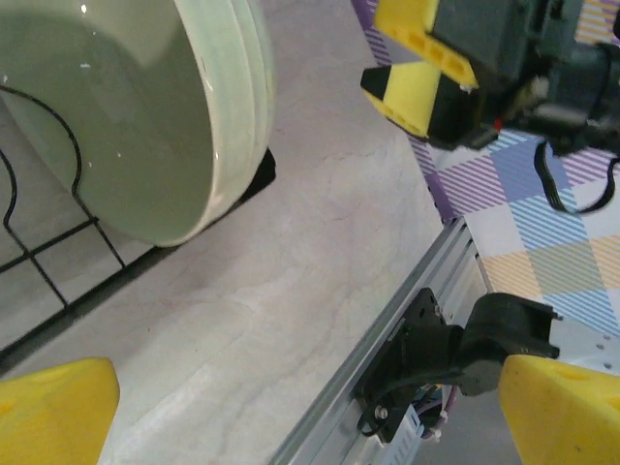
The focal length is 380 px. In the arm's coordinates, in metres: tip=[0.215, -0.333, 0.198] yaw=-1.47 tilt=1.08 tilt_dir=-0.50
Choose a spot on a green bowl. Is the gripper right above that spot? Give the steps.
Green bowl: at (145, 116)
Where the gripper would land: (73, 377)
Error right in the picture ~ -0.003 m
Error up in the picture ~ 0.145 m
Picture right, in the arm's axes = (cos(yaw), sin(yaw)) = (cos(-1.47), sin(-1.47)) = (0.101, -0.995)
Picture up, in the arm's axes = (-sin(yaw), cos(yaw)) = (0.995, 0.101)
Move = error right * picture right + error up * picture up = -0.003 * (0.101, -0.995) + 0.145 * (0.995, 0.101) = (0.144, 0.018) m
Goal = tip + move = (0.215, -0.333) + (0.144, 0.018) = (0.359, -0.315) m
Distance to move = sqrt(0.144**2 + 0.018**2) = 0.145 m
Lined up (within 0.02 m)? 0.145 >= 0.02, so no
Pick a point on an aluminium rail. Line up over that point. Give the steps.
Aluminium rail: at (373, 342)
Where the gripper would land: (73, 377)
Error right in the picture ~ 0.281 m
Error up in the picture ~ 0.034 m
Picture right, in the arm's axes = (cos(yaw), sin(yaw)) = (cos(-1.47), sin(-1.47)) = (0.101, -0.995)
Picture up, in the arm's axes = (-sin(yaw), cos(yaw)) = (0.995, 0.101)
Move = error right * picture right + error up * picture up = 0.281 * (0.101, -0.995) + 0.034 * (0.995, 0.101) = (0.062, -0.276) m
Goal = tip + move = (0.215, -0.333) + (0.062, -0.276) = (0.277, -0.609) m
Distance to move = sqrt(0.062**2 + (-0.276)**2) = 0.283 m
Lined up already (within 0.02 m)? 0.283 >= 0.02, so no
